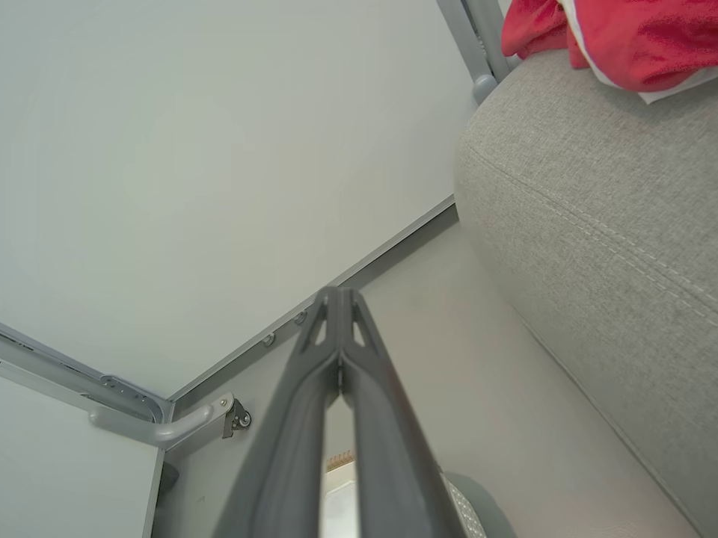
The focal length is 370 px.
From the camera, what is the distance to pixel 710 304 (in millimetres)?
177

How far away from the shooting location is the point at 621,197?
0.22 metres

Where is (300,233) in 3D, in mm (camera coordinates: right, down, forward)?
(-116, -69, 712)

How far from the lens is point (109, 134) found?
1.741 feet

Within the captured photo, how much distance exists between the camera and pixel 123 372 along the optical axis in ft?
2.65

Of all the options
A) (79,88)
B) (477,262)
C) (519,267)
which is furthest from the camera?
(477,262)

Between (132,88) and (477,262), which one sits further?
(477,262)

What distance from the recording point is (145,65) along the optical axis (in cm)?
49.4

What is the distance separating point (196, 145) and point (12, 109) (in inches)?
10.32

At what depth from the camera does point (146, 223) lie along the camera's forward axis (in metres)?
0.62

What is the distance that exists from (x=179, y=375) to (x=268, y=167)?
568 mm

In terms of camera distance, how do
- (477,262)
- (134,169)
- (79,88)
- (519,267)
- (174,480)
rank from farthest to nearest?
(174,480) > (477,262) > (134,169) > (79,88) > (519,267)

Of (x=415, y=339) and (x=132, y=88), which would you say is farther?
(x=415, y=339)

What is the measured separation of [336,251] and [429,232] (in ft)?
0.74

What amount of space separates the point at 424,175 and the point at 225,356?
1.990 ft

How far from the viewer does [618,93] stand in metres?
0.25

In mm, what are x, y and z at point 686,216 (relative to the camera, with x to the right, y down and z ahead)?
(164, -27, 193)

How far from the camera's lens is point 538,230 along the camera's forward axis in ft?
0.91

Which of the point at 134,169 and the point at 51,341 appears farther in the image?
the point at 51,341

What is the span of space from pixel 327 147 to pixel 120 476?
746mm

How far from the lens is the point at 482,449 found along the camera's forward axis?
510 mm

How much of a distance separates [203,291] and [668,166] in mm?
726

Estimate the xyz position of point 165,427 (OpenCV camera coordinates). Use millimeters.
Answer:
(-425, 350, 767)
